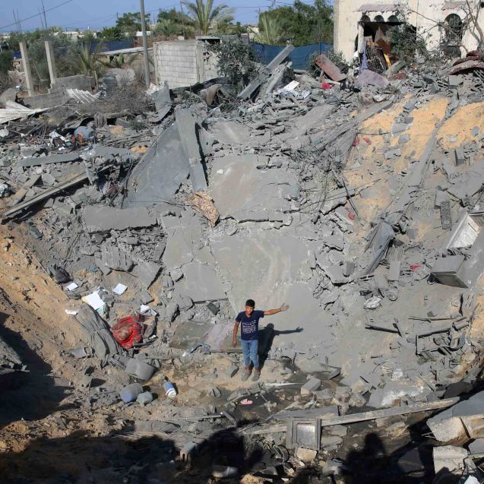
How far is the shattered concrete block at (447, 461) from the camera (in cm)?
434.8
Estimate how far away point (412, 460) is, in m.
4.81
